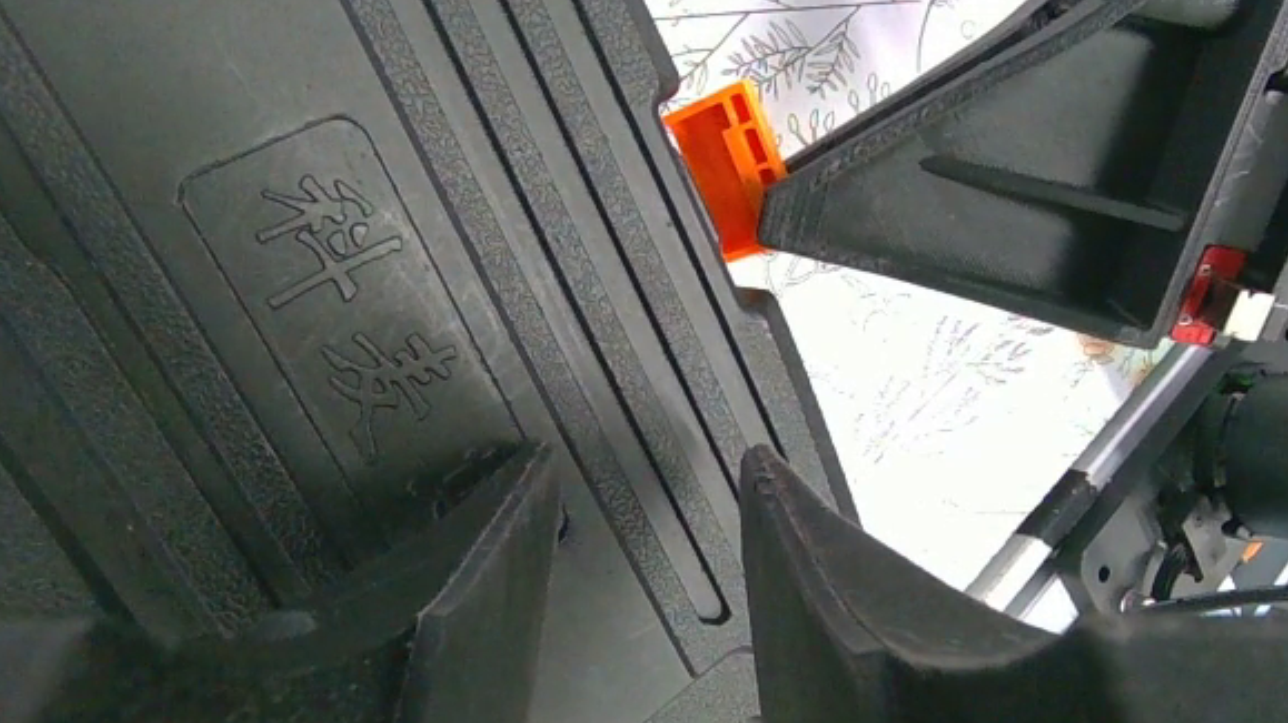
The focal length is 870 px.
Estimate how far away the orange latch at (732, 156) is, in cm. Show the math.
Real size ~ 2.8 cm
Endpoints: (707, 98), (760, 220)
Size in the image = sqrt((760 - 707)**2 + (220 - 98)**2) = 133 px
Distance = focal length * real size / size in the image = 870 * 2.8 / 133 = 18.3 cm
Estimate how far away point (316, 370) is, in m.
0.13
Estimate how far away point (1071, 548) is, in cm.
30.3
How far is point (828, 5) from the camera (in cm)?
25.0
